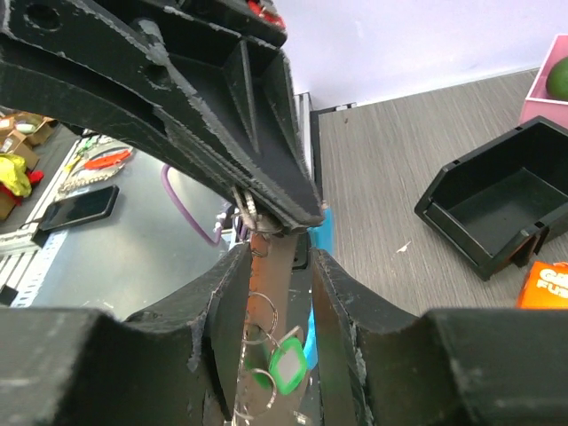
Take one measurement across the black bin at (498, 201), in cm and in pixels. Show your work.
True span: about 12.3 cm
Edge pixels: (474, 151), (549, 239)
Span in the image = sqrt((549 - 474)^2 + (239 - 151)^2) = 116 px
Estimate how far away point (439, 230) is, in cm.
40.8
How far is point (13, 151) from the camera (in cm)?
242.6
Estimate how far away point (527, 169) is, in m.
0.455
